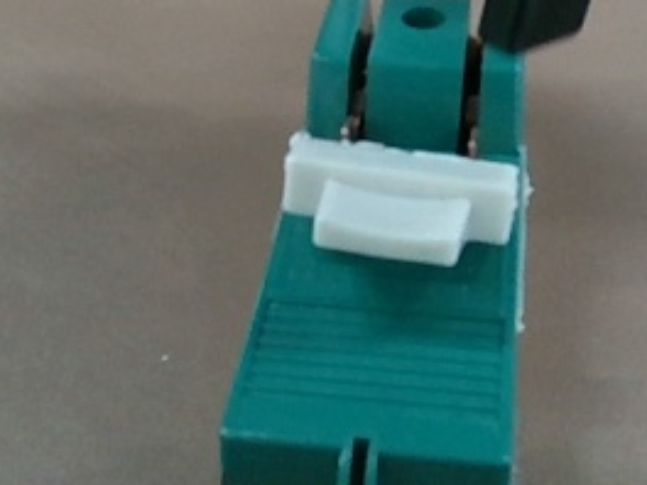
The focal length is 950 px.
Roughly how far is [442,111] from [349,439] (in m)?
0.069

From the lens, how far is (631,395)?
17.9 cm

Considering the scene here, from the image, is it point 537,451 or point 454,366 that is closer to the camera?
point 454,366

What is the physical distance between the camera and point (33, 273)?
0.212 m

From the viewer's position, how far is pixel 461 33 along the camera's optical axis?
185 mm

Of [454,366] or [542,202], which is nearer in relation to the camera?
[454,366]

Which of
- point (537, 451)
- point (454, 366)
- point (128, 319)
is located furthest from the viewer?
point (128, 319)

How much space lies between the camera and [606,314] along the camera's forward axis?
7.63 inches

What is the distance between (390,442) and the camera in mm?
140

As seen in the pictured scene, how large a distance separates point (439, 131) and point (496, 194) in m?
0.031

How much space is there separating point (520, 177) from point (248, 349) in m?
0.063

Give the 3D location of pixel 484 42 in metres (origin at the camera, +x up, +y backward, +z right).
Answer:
(0.039, -0.181, 0.031)

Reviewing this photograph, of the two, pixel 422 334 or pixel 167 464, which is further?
pixel 167 464

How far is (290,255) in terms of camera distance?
165mm

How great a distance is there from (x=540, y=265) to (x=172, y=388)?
3.21 inches

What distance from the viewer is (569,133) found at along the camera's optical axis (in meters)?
0.238

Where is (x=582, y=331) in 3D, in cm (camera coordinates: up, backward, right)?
(-1.8, -19.1, 5.3)

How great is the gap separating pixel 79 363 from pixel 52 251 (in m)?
0.035

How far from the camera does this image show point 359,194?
0.154 meters

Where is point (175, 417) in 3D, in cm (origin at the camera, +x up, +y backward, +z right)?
(-3.3, -18.2, -2.8)

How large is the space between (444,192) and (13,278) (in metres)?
0.106

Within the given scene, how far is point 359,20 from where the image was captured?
0.625ft

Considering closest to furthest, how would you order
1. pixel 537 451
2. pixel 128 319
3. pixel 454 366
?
1. pixel 454 366
2. pixel 537 451
3. pixel 128 319
